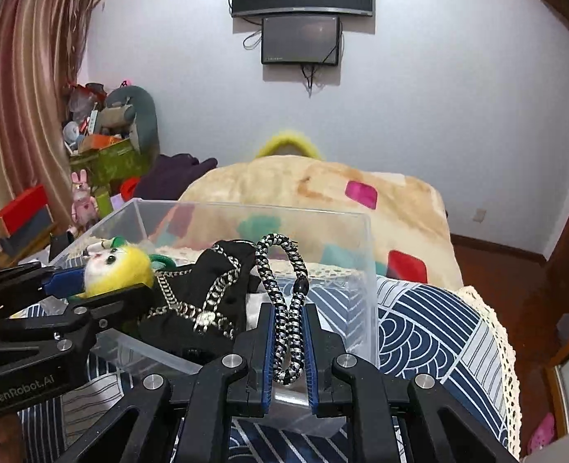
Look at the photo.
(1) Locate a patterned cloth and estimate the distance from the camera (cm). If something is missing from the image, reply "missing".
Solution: column 428, row 328, 15.9 centimetres
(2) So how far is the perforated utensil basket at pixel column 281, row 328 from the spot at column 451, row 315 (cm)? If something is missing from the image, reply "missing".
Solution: missing
